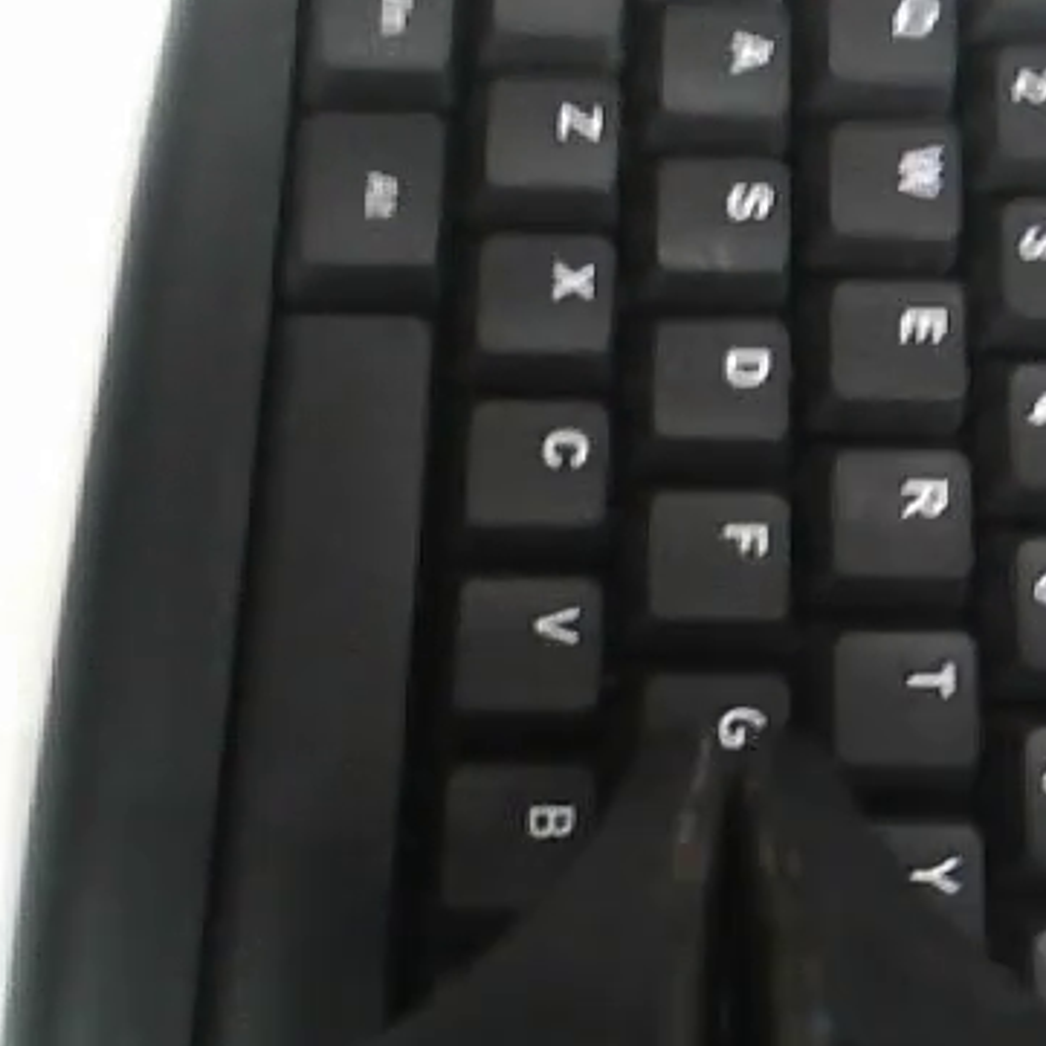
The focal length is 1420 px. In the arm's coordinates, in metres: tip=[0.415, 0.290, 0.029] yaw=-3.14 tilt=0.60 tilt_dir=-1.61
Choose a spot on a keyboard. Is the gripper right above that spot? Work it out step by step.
Keyboard: pixel (743, 305)
Where the gripper would land: (717, 898)
Error right in the picture ≈ 0.001 m
Error up in the picture ≈ 0.062 m
Picture right, in the arm's axes = (cos(yaw), sin(yaw)) = (cos(-3.14), sin(-3.14)) = (-1.000, -0.002)
Picture up, in the arm's axes = (-sin(yaw), cos(yaw)) = (0.002, -1.000)
Move = error right × picture right + error up × picture up = 0.001 × (-1.000, -0.002) + 0.062 × (0.002, -1.000) = (-0.001, -0.062) m
Target = tip + move = (0.415, 0.290) + (-0.001, -0.062) = (0.414, 0.228) m
Length of the move = √((-0.001)² + (-0.062)²) = 0.062 m
Lined up (within 0.02 m)? 0.062 ≥ 0.02, so no
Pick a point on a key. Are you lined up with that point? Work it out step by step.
Key: pixel (369, 172)
Where the gripper would land: (717, 898)
Error right in the picture ≈ -0.040 m
Error up in the picture ≈ 0.076 m
Picture right, in the arm's axes = (cos(yaw), sin(yaw)) = (cos(-3.14), sin(-3.14)) = (-1.000, -0.002)
Picture up, in the arm's axes = (-sin(yaw), cos(yaw)) = (0.002, -1.000)
Move = error right × picture right + error up × picture up = -0.040 × (-1.000, -0.002) + 0.076 × (0.002, -1.000) = (0.040, -0.076) m
Target = tip + move = (0.415, 0.290) + (0.040, -0.076) = (0.455, 0.214) m
Length of the move = √(0.040² + (-0.076)²) = 0.086 m
Lined up (within 0.02 m)? 0.086 ≥ 0.02, so no
